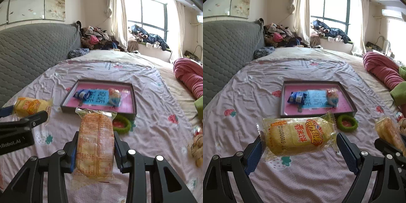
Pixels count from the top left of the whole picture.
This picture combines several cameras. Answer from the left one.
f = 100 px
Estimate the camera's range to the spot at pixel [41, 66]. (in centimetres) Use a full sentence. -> Looking through the camera, the spot at pixel [41, 66] is about 75.9 centimetres away.
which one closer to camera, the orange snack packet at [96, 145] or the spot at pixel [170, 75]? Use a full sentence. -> Of the orange snack packet at [96, 145] and the spot at pixel [170, 75], the one in front from the camera's view is the orange snack packet at [96, 145].
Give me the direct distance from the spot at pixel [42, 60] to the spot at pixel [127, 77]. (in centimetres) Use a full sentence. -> Taking depth into account, the spot at pixel [42, 60] and the spot at pixel [127, 77] are 81.0 centimetres apart.
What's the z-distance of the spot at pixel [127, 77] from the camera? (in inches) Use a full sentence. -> From the lens, the spot at pixel [127, 77] is about 23.3 inches away.
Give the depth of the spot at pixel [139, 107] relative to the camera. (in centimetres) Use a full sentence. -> Measured from the camera, the spot at pixel [139, 107] is 40.1 centimetres away.
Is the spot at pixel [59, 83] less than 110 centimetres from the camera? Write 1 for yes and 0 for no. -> 1
